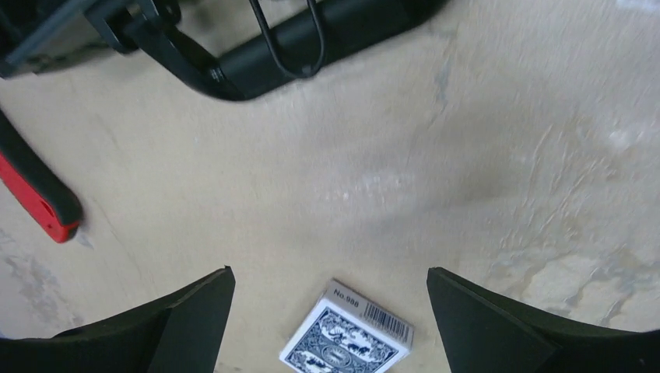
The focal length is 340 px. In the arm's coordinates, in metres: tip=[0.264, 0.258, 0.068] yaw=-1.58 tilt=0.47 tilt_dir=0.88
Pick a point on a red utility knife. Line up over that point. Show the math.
Red utility knife: at (42, 193)
Where the gripper would land: (368, 211)
Offset right in the picture ≈ -0.257 m
Offset up in the picture ≈ -0.021 m (as if seen from straight overhead; perspective puts the point's pixel above the landing spot)
Picture right, in the arm's axes = (cos(yaw), sin(yaw)) = (cos(-1.58), sin(-1.58)) = (-0.009, -1.000)
Picture up, in the arm's axes = (-sin(yaw), cos(yaw)) = (1.000, -0.009)
Move = offset right * picture right + offset up * picture up = -0.257 * (-0.009, -1.000) + (-0.021) * (1.000, -0.009) = (-0.019, 0.257) m
Goal = tip + move = (0.264, 0.258) + (-0.019, 0.257) = (0.245, 0.515) m
Length of the move = sqrt((-0.019)^2 + 0.257^2) = 0.258 m
Lined up already (within 0.02 m)? 0.258 >= 0.02, so no
